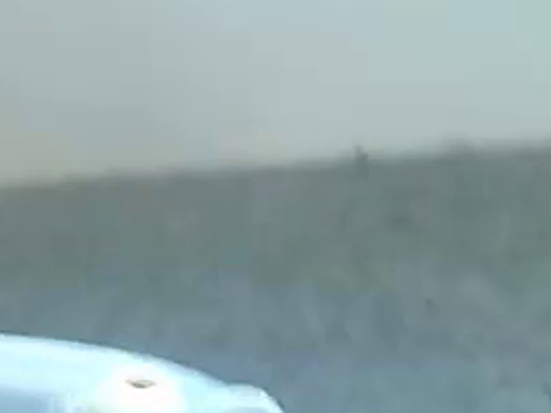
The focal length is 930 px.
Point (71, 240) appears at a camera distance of 605 mm.
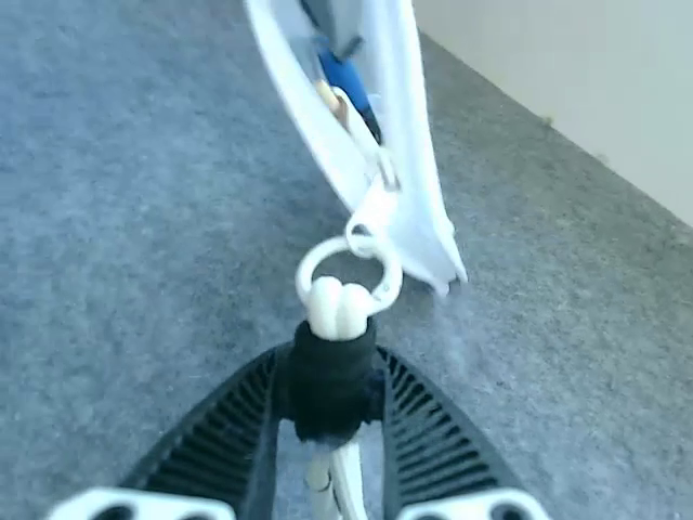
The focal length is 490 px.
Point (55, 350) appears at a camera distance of 222 mm.
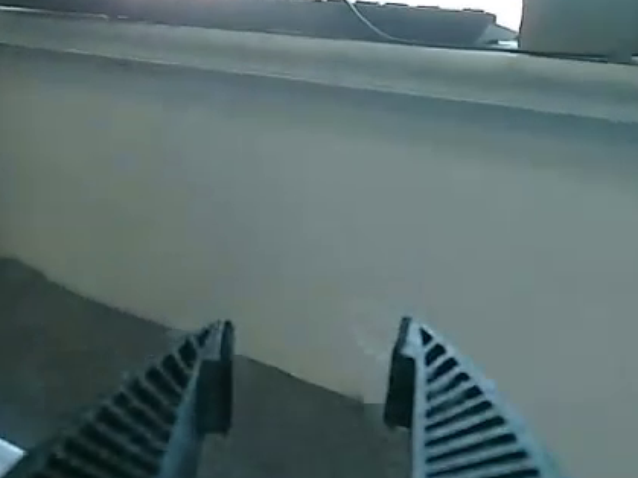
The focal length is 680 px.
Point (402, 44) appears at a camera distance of 407 mm.
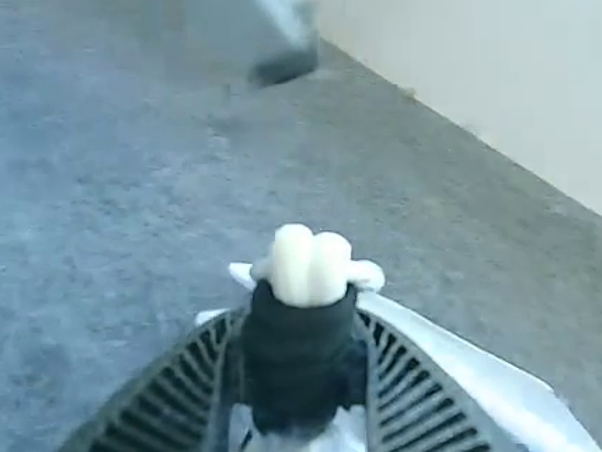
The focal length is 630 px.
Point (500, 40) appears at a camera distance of 469 mm.
